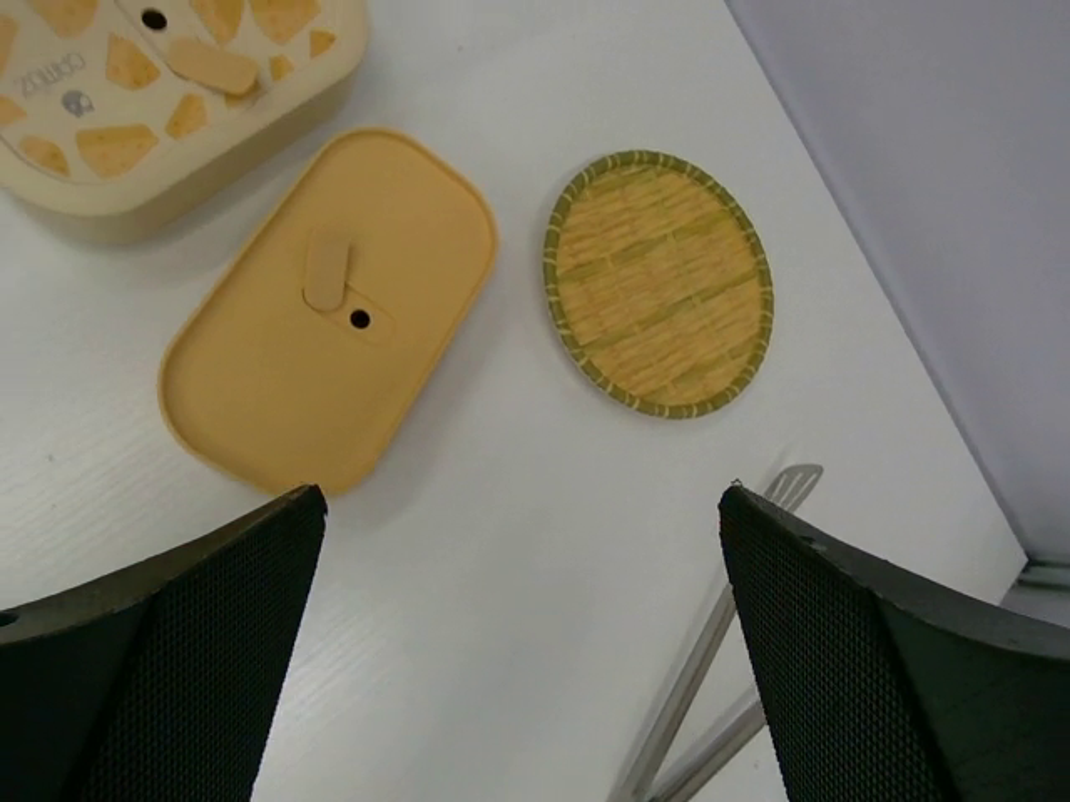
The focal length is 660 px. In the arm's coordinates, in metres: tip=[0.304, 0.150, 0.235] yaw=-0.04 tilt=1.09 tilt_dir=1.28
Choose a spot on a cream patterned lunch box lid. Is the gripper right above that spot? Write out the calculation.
Cream patterned lunch box lid: pixel (109, 129)
Where the gripper would land: (342, 504)
Error right in the image ≈ -0.114 m
Error up in the image ≈ 0.158 m
Image right, in the arm's axes = (cos(yaw), sin(yaw)) = (cos(-0.04), sin(-0.04)) = (0.999, -0.040)
Image up, in the arm's axes = (-sin(yaw), cos(yaw)) = (0.040, 0.999)
Move = error right × image right + error up × image up = -0.114 × (0.999, -0.040) + 0.158 × (0.040, 0.999) = (-0.108, 0.162) m
Target = tip + move = (0.304, 0.150) + (-0.108, 0.162) = (0.196, 0.312) m
Length of the move = √((-0.108)² + 0.162²) = 0.195 m
Lined up (within 0.02 m)? 0.195 ≥ 0.02, so no
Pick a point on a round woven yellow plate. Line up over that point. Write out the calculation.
Round woven yellow plate: pixel (656, 268)
Where the gripper would land: (342, 504)
Error right in the image ≈ 0.195 m
Error up in the image ≈ 0.158 m
Image right, in the arm's axes = (cos(yaw), sin(yaw)) = (cos(-0.04), sin(-0.04)) = (0.999, -0.040)
Image up, in the arm's axes = (-sin(yaw), cos(yaw)) = (0.040, 0.999)
Move = error right × image right + error up × image up = 0.195 × (0.999, -0.040) + 0.158 × (0.040, 0.999) = (0.201, 0.150) m
Target = tip + move = (0.304, 0.150) + (0.201, 0.150) = (0.505, 0.300) m
Length of the move = √(0.201² + 0.150²) = 0.251 m
Already lined up (within 0.02 m)? 0.251 ≥ 0.02, so no
